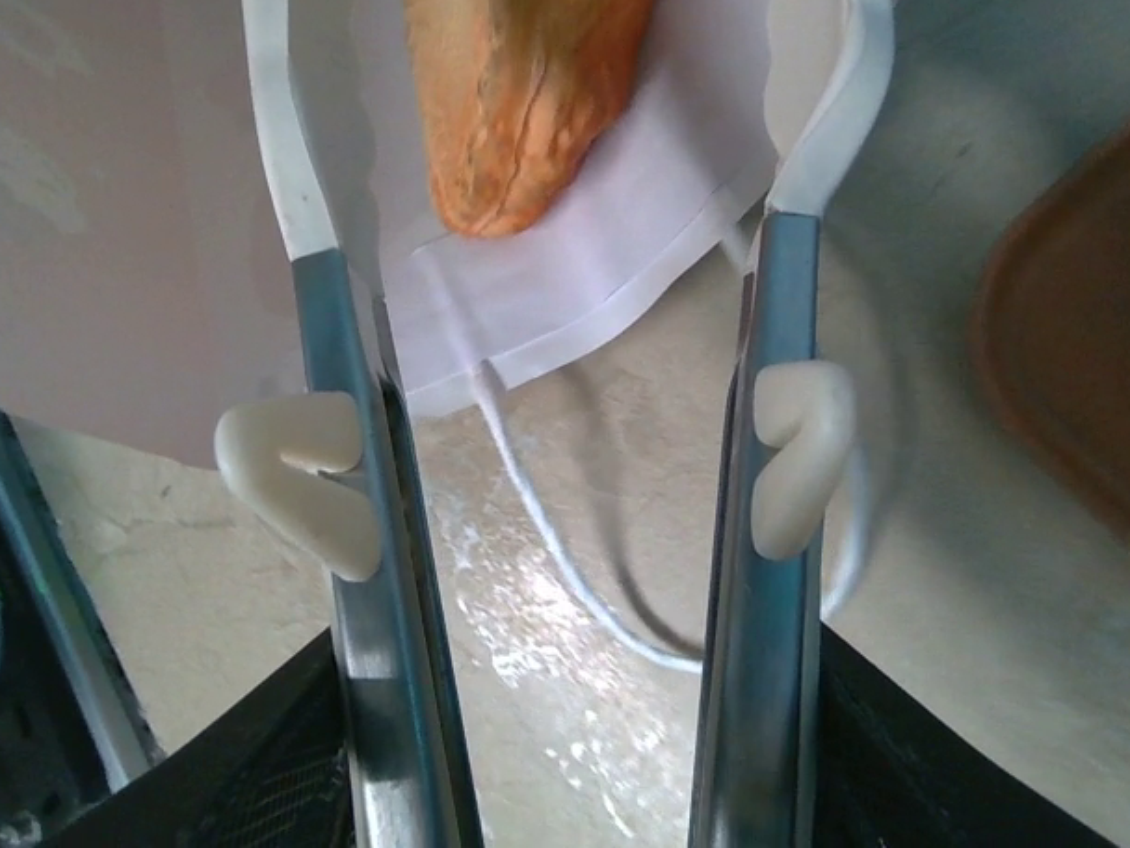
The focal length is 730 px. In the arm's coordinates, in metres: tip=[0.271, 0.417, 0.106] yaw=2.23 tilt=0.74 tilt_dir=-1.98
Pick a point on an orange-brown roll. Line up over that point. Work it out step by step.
Orange-brown roll: at (526, 67)
Going straight down, the gripper lands at: (574, 645)
Error right in the image ≈ -0.032 m
Error up in the image ≈ 0.117 m
Image right, in the arm's axes = (cos(yaw), sin(yaw)) = (cos(2.23), sin(2.23)) = (-0.612, 0.790)
Image up, in the arm's axes = (-sin(yaw), cos(yaw)) = (-0.790, -0.612)
Move = error right × image right + error up × image up = -0.032 × (-0.612, 0.790) + 0.117 × (-0.790, -0.612) = (-0.073, -0.097) m
Target = tip + move = (0.271, 0.417) + (-0.073, -0.097) = (0.198, 0.320) m
Distance to move = √((-0.073)² + (-0.097)²) = 0.121 m
Lined up to begin with (within 0.02 m)? 0.121 ≥ 0.02, so no
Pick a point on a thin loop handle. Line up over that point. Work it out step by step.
Thin loop handle: at (582, 569)
Going straight down, the gripper lands at: (574, 645)
Error right in the image ≈ -0.041 m
Error up in the image ≈ 0.001 m
Image right, in the arm's axes = (cos(yaw), sin(yaw)) = (cos(2.23), sin(2.23)) = (-0.612, 0.790)
Image up, in the arm's axes = (-sin(yaw), cos(yaw)) = (-0.790, -0.612)
Move = error right × image right + error up × image up = -0.041 × (-0.612, 0.790) + 0.001 × (-0.790, -0.612) = (0.024, -0.033) m
Target = tip + move = (0.271, 0.417) + (0.024, -0.033) = (0.295, 0.384) m
Distance to move = √(0.024² + (-0.033)²) = 0.041 m
Lined up to begin with (within 0.02 m)? 0.041 ≥ 0.02, so no
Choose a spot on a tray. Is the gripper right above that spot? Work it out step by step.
Tray: at (1084, 309)
Going straight down, the gripper lands at: (574, 645)
Error right in the image ≈ 0.078 m
Error up in the image ≈ 0.058 m
Image right, in the arm's axes = (cos(yaw), sin(yaw)) = (cos(2.23), sin(2.23)) = (-0.612, 0.790)
Image up, in the arm's axes = (-sin(yaw), cos(yaw)) = (-0.790, -0.612)
Move = error right × image right + error up × image up = 0.078 × (-0.612, 0.790) + 0.058 × (-0.790, -0.612) = (-0.094, 0.026) m
Target = tip + move = (0.271, 0.417) + (-0.094, 0.026) = (0.177, 0.443) m
Distance to move = √((-0.094)² + 0.026²) = 0.098 m
Lined up (within 0.02 m)? 0.098 ≥ 0.02, so no
